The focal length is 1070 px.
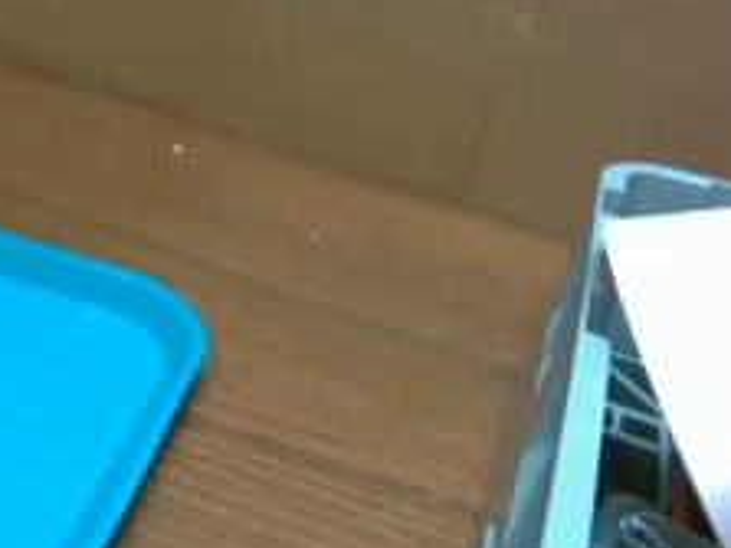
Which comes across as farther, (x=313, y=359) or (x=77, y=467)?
(x=313, y=359)

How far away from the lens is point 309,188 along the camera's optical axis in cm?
63.1

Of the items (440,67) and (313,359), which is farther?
(440,67)

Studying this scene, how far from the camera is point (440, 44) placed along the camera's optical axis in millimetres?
617

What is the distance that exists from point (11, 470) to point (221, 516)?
2.93 inches

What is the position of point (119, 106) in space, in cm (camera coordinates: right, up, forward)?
(-15.9, 10.9, 68.2)

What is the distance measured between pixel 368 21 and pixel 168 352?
26.6 centimetres

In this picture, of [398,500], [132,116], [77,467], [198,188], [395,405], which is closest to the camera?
[77,467]

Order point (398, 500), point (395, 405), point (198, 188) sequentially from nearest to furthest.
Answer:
1. point (398, 500)
2. point (395, 405)
3. point (198, 188)

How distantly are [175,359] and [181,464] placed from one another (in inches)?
2.21

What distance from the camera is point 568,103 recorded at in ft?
2.011

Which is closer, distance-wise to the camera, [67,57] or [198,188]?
[198,188]

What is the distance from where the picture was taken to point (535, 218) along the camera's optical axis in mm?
644

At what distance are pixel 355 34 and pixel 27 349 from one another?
0.298 metres

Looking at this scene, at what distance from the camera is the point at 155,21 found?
660mm

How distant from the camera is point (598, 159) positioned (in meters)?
0.621

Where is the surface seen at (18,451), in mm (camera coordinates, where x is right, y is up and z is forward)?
(-122, -64, 369)

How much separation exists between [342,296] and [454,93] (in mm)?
160

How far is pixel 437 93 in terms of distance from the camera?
2.065ft

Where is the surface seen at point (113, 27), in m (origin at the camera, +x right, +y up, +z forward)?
(-0.162, 0.160, 0.670)

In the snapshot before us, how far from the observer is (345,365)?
0.480 meters

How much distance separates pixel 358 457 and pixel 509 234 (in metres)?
0.246

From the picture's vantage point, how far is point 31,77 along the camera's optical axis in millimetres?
690
